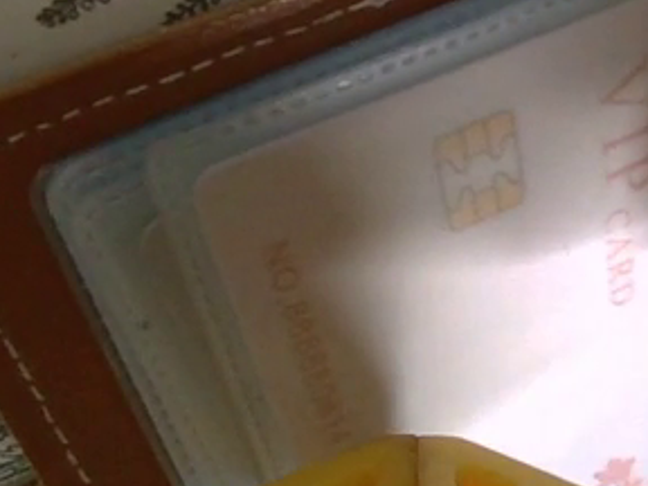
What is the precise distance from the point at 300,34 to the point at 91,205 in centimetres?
2.3

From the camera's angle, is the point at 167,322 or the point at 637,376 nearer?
the point at 167,322

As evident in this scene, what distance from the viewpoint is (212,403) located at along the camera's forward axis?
0.288 feet

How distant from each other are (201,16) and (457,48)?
0.076 feet

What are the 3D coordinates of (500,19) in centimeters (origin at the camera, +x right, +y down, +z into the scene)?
(1.6, -2.1, 7.8)

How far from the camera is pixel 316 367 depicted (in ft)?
0.287

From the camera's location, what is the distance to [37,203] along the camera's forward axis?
76mm

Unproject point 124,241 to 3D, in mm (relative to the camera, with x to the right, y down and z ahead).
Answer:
(-17, 0, 76)

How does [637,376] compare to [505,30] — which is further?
[637,376]

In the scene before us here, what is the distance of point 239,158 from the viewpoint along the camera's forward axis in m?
0.075

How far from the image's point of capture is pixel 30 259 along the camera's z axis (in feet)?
0.256

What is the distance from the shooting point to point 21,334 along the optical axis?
0.267 feet

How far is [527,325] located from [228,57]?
0.043 meters

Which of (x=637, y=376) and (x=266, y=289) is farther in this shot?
(x=637, y=376)

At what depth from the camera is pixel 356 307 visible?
0.086 metres

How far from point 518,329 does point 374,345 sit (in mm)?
17

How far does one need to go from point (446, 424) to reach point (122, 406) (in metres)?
0.034

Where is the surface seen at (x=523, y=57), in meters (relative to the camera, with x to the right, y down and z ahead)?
(0.019, -0.017, 0.080)

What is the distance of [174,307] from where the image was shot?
81mm

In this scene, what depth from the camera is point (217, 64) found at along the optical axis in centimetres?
7.7

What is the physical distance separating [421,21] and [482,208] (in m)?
0.019
